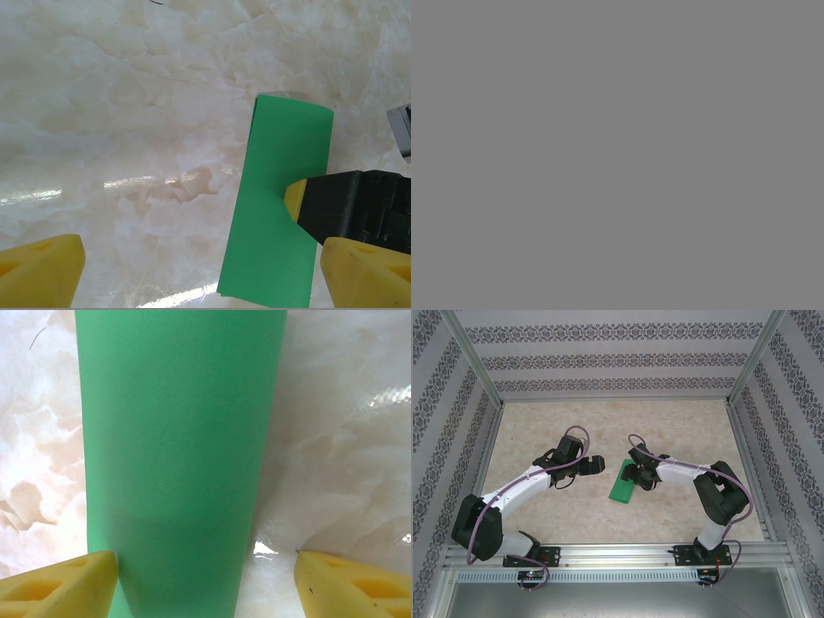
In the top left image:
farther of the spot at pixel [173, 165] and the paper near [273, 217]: The paper near [273, 217].
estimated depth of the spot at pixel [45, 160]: 6.7 in.
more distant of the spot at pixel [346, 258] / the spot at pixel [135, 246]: The spot at pixel [135, 246].
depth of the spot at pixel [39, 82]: 6.8 in.
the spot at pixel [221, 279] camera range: 8.8 in.
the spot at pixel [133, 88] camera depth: 7.9 in.
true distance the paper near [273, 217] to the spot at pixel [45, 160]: 7.9 in.
